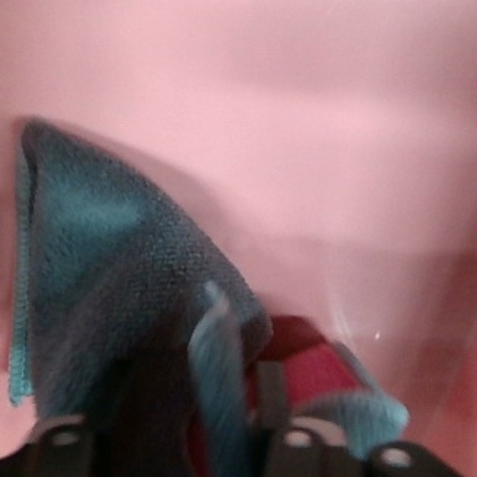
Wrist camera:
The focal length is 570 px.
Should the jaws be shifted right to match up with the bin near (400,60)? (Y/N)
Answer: Y
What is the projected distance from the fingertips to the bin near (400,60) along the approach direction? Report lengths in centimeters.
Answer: approximately 3 centimeters
